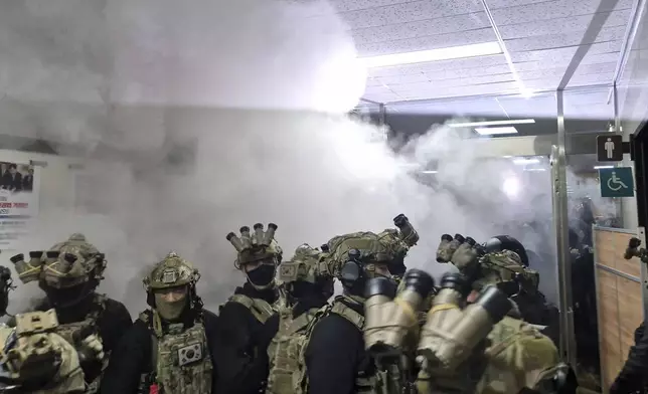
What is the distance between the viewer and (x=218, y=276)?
7.08 feet

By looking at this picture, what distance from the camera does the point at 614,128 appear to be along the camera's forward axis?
2.13m

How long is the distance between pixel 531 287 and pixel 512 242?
0.73ft

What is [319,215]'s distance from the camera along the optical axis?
208 centimetres

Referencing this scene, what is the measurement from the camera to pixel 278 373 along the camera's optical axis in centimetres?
192

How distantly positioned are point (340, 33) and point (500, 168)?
89cm

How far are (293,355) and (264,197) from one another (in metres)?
0.68

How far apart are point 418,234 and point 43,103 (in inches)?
60.2

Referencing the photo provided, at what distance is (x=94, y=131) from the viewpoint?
81.7 inches

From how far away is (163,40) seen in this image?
6.92ft

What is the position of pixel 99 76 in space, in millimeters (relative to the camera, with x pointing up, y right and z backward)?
(497, -929, -2072)

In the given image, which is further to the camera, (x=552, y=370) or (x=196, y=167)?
(x=196, y=167)

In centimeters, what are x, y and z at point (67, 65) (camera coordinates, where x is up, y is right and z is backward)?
(52, -102, -199)

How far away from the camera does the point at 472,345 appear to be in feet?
4.83

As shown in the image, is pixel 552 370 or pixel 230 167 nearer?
pixel 552 370

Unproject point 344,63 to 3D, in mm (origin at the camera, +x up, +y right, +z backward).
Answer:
(566, 88, -2129)

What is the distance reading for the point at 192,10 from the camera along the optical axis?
2094mm

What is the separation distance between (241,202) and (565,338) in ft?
5.01

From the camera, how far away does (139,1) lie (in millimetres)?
2088

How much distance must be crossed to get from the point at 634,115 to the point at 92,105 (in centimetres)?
216
